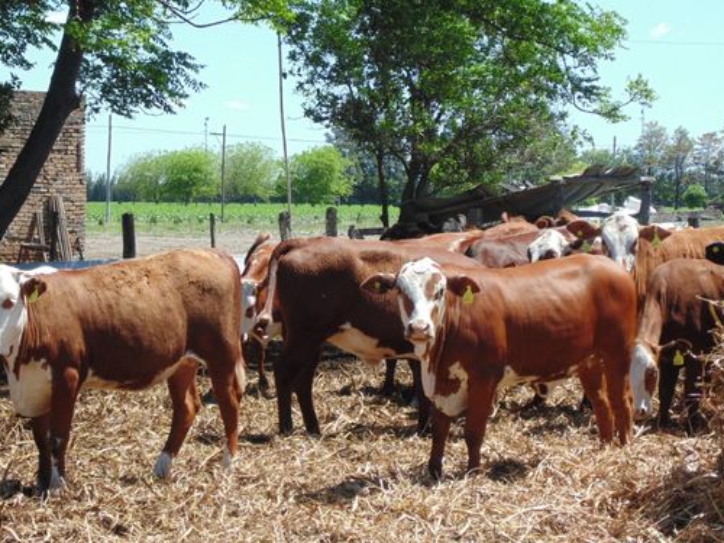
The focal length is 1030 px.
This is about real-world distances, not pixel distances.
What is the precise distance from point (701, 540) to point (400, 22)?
40.8ft

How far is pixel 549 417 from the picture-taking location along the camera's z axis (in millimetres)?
8741

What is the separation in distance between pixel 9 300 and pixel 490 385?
3.04 meters

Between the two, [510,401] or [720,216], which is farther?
[720,216]

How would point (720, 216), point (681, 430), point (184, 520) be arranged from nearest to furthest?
1. point (184, 520)
2. point (681, 430)
3. point (720, 216)

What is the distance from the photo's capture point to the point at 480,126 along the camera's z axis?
17.6 meters

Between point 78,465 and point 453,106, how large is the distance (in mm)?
11205

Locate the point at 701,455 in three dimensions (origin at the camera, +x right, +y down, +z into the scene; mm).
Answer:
(1946, 1054, 5939)

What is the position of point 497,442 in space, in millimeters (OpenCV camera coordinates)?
(1016, 1283, 7754)

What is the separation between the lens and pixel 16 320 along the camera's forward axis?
609cm

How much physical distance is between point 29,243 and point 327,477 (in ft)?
51.3

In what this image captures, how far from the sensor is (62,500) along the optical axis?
619 centimetres

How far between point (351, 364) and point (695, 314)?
13.6ft

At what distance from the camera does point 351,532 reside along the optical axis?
18.5 feet

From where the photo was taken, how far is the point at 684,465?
597 cm

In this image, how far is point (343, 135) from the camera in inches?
759

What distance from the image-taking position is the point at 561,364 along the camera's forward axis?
701 centimetres

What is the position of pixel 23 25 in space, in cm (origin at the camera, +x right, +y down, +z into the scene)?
(-415, -302, 1257)

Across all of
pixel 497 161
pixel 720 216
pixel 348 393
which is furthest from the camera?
pixel 720 216

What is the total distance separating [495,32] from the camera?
1684 cm

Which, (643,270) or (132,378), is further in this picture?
(643,270)

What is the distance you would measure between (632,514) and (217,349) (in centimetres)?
288

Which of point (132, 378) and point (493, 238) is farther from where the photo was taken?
point (493, 238)
